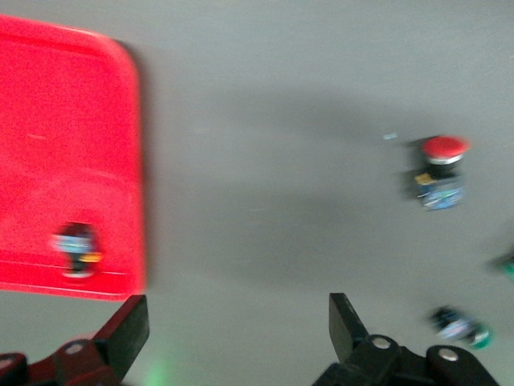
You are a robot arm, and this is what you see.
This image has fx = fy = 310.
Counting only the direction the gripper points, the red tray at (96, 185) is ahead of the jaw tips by 21 cm.
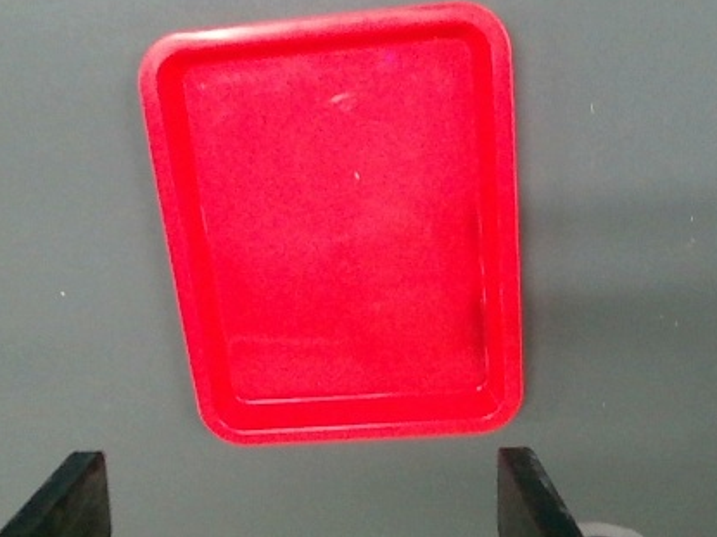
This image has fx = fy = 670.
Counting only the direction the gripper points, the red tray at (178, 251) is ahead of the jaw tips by 36 cm.
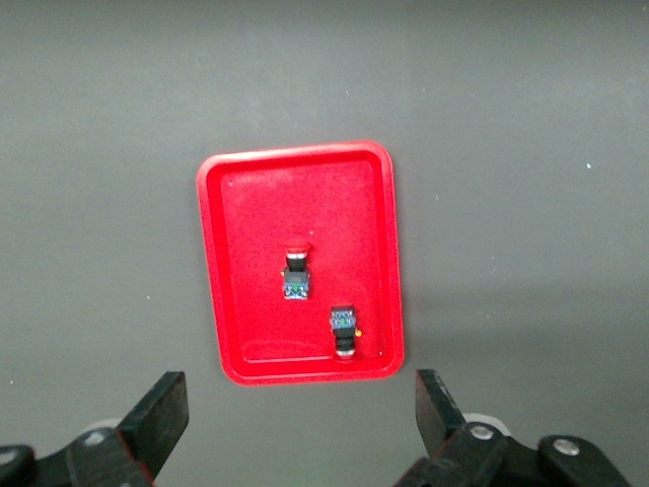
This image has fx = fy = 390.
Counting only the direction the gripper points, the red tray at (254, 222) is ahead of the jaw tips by 41 cm.
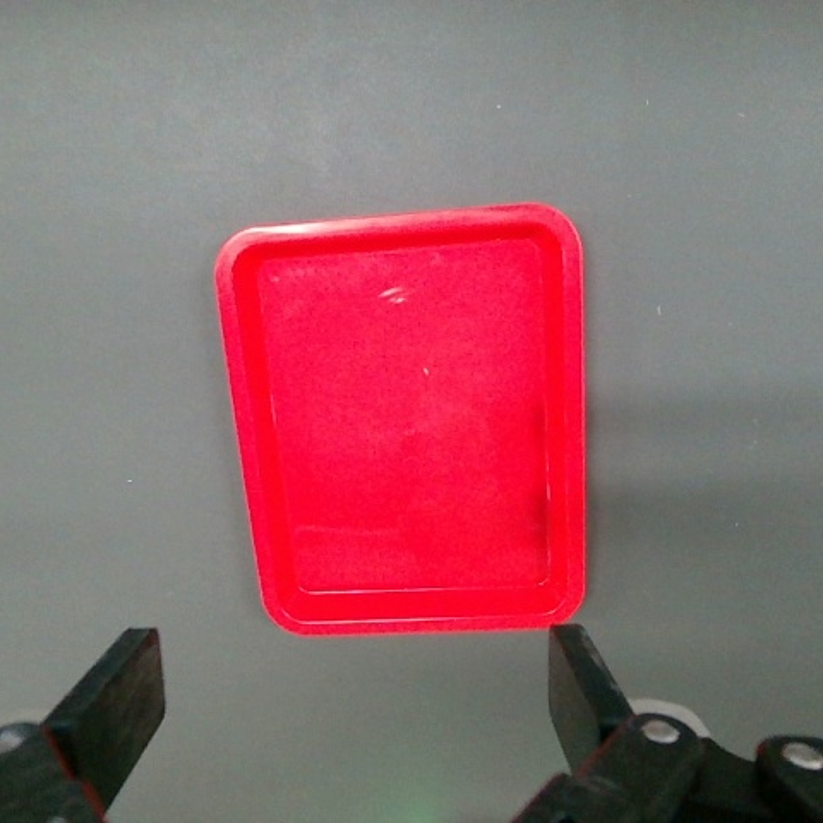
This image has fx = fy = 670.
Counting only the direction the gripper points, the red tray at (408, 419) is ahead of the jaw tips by 37 cm.
